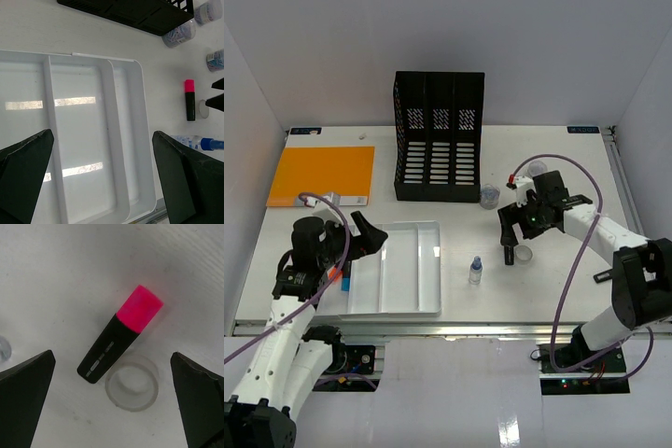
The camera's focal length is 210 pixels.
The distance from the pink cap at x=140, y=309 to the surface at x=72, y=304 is 0.068 m.
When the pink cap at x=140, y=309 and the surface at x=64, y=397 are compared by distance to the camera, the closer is the pink cap at x=140, y=309.
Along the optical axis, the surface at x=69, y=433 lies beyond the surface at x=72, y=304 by 0.054 m.
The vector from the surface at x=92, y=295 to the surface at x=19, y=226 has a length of 0.090 m.
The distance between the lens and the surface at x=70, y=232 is 0.181 m.
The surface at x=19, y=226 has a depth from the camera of 0.191 m.
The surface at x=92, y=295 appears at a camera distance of 0.194 m.
